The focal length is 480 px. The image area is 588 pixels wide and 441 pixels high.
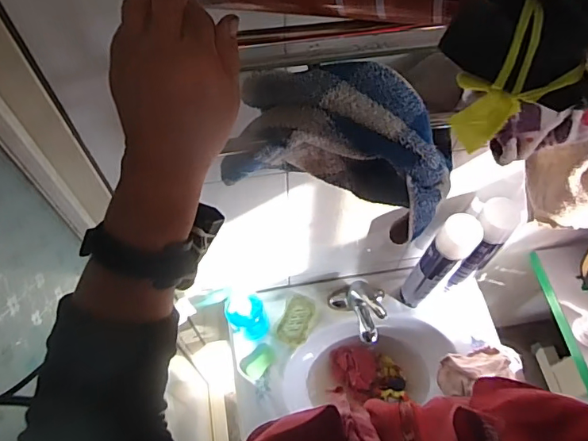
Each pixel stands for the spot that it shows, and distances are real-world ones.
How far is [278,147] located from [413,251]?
2.356ft

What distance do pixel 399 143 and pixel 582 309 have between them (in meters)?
0.829

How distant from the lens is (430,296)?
106.7cm

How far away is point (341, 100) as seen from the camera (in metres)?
0.424

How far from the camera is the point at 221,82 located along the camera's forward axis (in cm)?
31.9

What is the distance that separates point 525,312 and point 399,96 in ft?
4.423

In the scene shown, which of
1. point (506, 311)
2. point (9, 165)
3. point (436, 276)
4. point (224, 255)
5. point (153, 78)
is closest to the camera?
point (153, 78)

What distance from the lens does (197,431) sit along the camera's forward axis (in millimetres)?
1493

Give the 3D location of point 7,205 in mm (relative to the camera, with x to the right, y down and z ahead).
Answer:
(-299, -16, 506)

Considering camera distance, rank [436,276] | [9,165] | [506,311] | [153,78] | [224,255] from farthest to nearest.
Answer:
[506,311] → [224,255] → [436,276] → [9,165] → [153,78]

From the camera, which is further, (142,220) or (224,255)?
(224,255)

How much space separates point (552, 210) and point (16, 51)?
0.622 metres

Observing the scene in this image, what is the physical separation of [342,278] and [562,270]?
487 mm

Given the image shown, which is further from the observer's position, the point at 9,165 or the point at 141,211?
the point at 9,165

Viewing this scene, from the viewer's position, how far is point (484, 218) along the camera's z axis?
81.0 centimetres

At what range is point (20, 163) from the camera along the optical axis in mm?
539

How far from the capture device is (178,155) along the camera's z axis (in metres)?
0.318

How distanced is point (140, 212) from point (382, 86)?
0.239 meters

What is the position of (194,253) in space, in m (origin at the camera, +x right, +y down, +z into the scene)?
(-0.077, 0.025, 0.374)

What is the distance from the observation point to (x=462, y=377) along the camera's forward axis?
972 millimetres

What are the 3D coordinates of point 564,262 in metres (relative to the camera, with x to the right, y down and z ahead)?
(0.600, 0.092, 1.073)

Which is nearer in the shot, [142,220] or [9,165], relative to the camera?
[142,220]

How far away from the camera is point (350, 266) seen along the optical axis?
105.3 centimetres
